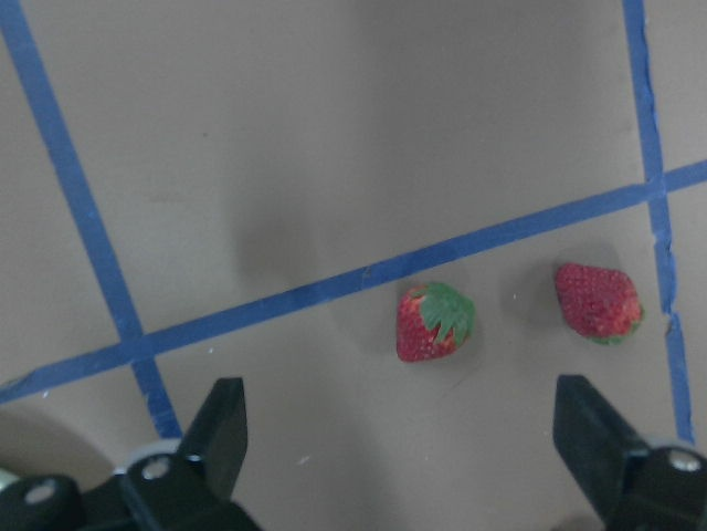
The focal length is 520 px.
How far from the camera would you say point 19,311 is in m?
0.201

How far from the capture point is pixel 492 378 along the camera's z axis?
24.2 cm

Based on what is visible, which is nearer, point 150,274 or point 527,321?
point 150,274

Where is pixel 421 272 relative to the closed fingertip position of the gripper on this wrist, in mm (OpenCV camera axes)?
(15, -35, 66)

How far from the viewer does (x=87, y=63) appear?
18.9cm

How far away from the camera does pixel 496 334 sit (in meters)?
0.237

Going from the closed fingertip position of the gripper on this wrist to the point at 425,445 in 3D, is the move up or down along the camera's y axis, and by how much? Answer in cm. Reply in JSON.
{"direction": "down", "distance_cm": 4.6}

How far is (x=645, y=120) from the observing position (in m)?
0.228

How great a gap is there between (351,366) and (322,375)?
0.045 feet

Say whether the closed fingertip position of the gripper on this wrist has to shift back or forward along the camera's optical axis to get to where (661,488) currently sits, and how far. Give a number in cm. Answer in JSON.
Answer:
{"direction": "back", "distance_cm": 6.8}

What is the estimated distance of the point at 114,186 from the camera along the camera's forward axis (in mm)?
198

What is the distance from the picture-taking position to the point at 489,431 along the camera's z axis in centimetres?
24.7

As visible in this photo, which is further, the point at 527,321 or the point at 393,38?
the point at 527,321

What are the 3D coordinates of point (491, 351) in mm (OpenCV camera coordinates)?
(60, 40, 239)

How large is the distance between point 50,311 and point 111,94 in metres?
0.088

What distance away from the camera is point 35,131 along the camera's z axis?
7.49 inches

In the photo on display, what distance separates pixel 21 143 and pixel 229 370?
117 millimetres

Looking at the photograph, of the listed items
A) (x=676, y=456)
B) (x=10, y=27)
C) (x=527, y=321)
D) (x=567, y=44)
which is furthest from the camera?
(x=527, y=321)

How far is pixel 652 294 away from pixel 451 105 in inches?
5.29

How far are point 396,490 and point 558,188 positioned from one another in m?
0.158

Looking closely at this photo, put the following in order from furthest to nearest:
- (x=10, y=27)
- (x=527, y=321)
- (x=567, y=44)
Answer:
(x=527, y=321) → (x=567, y=44) → (x=10, y=27)

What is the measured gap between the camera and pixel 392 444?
0.240 metres

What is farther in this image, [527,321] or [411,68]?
[527,321]

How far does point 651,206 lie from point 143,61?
0.225 m

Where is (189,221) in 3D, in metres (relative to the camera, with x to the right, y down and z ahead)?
(-0.068, -0.017, 0.205)

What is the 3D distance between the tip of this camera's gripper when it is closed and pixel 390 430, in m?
0.088

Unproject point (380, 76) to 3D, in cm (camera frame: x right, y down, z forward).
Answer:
(0.8, -7.5, 20.6)
